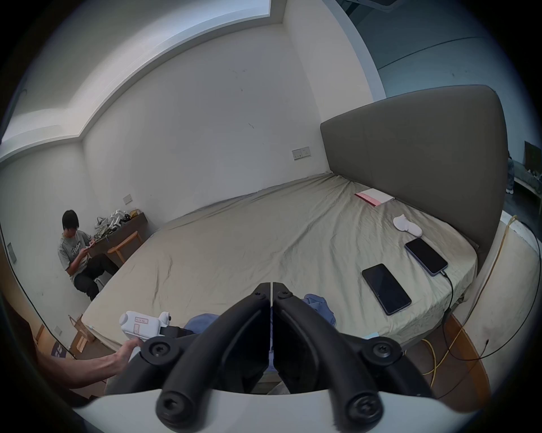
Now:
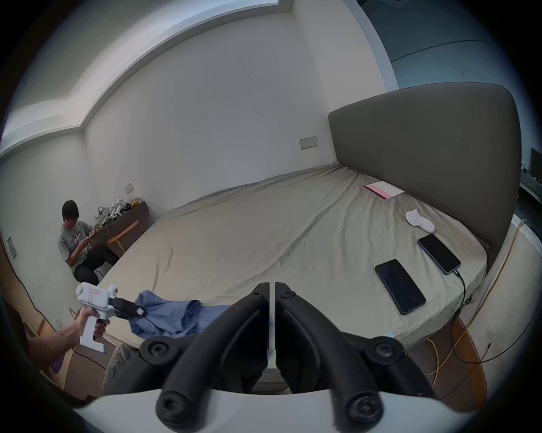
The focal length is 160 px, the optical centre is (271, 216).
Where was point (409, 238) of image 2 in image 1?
[396, 242]
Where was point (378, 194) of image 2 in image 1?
[368, 201]
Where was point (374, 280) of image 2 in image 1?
[361, 283]
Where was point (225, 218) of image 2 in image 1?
[222, 229]
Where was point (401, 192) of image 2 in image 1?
[391, 198]
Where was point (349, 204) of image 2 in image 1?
[339, 213]
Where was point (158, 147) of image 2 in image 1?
[156, 159]
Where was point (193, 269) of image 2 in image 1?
[192, 277]
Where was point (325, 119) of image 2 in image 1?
[317, 129]
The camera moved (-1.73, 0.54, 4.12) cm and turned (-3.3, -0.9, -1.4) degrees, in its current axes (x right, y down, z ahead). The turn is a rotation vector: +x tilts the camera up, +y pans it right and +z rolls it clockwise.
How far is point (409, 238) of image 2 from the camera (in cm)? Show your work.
In image 1: (396, 242)
Lens distortion: too large to triangulate
Estimated depth ~ 39.4 cm
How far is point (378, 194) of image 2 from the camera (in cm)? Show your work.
In image 1: (368, 201)
Lens distortion: too large to triangulate
Estimated depth ~ 69.3 cm
